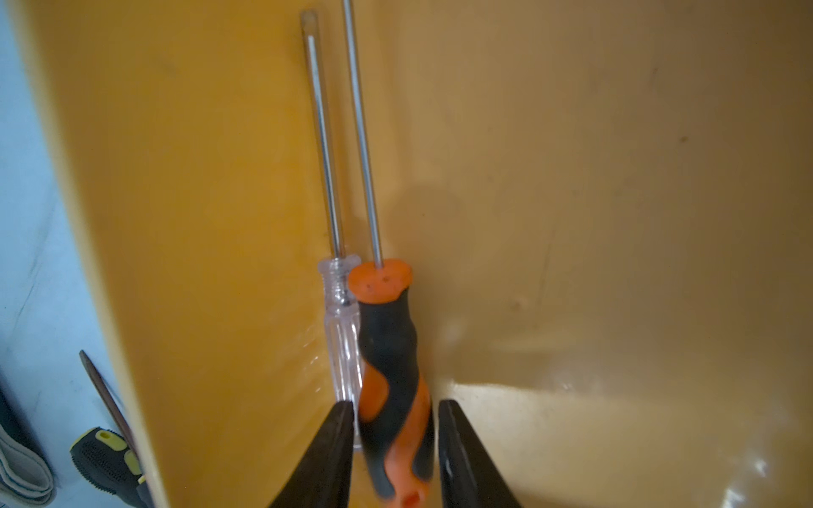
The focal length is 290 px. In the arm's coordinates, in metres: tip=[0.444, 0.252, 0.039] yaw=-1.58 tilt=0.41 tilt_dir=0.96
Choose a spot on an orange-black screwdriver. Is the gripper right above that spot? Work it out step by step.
Orange-black screwdriver: at (390, 352)
Spot straight below the gripper: (398, 416)
Error right in the image ≈ 0.000 m
Error up in the image ≈ 0.026 m
Image right, in the arm's axes = (cos(yaw), sin(yaw)) = (cos(-1.58), sin(-1.58)) = (-0.009, -1.000)
Image up, in the arm's axes = (-sin(yaw), cos(yaw)) = (1.000, -0.009)
Move = error right * image right + error up * image up = 0.000 * (-0.009, -1.000) + 0.026 * (1.000, -0.009) = (0.026, 0.000) m
Goal = tip + move = (0.444, 0.252) + (0.026, 0.000) = (0.470, 0.252) m
Distance to move = sqrt(0.026^2 + 0.000^2) = 0.026 m
Lined up (within 0.02 m)? 0.026 >= 0.02, so no
